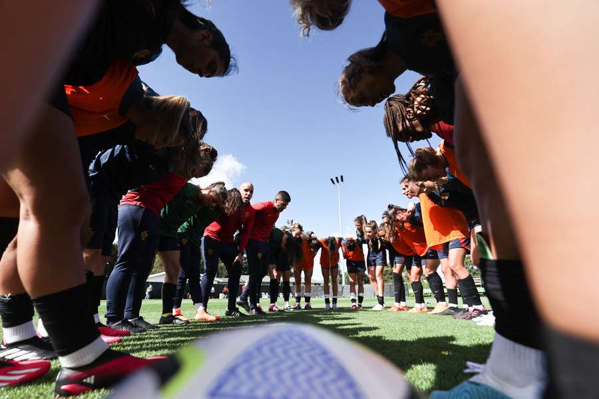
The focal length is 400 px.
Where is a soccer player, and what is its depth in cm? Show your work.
Position in the image: (171, 239)
Edges: (160, 322), (196, 185)
Span in the image = sqrt((196 - 160)**2 + (322 - 185)**2) = 142 px
Actual span ~ 115.9 cm
Distance = focal length * actual span / span in the image = 400 * 115.9 / 142 = 326.5 cm
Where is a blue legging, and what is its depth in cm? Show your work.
Position in the image: (132, 261)
Edges: (118, 320), (142, 207)
Span in the image = sqrt((142 - 118)**2 + (320 - 207)**2) = 116 px
Actual span ~ 73.0 cm
Distance = focal length * actual span / span in the image = 400 * 73.0 / 116 = 251.7 cm
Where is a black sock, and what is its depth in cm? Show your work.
Position in the image: (512, 302)
Edges: (494, 261), (531, 347)
Span in the image = sqrt((531 - 494)**2 + (347 - 261)**2) = 94 px
Actual span ~ 22.0 cm
Distance = focal length * actual span / span in the image = 400 * 22.0 / 94 = 93.6 cm
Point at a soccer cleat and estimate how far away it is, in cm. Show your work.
Position in the image: (126, 326)
Edges: (108, 324), (145, 330)
Span in the image = sqrt((145 - 108)**2 + (330 - 324)**2) = 37 px
Actual span ~ 22.7 cm
Distance = focal length * actual span / span in the image = 400 * 22.7 / 37 = 245.4 cm
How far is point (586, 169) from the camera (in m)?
0.638
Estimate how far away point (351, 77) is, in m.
1.440
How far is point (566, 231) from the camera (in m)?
0.642
